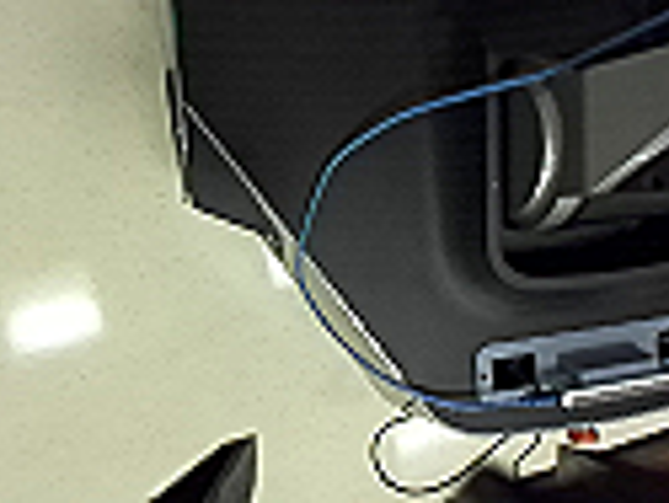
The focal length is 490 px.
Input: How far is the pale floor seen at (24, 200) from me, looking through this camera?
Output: The range from the camera to the pale floor seen at (24, 200) is 66.7cm.
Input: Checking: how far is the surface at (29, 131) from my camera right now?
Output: Along the camera's viewing axis, the surface at (29, 131) is 65.3cm out.
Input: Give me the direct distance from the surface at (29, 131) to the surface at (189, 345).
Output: As the crow flies, the surface at (29, 131) to the surface at (189, 345) is 37.3cm.
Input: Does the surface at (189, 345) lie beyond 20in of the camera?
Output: yep
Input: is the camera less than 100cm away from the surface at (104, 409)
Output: yep
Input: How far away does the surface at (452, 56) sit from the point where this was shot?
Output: The camera is separated from the surface at (452, 56) by 38.8cm.
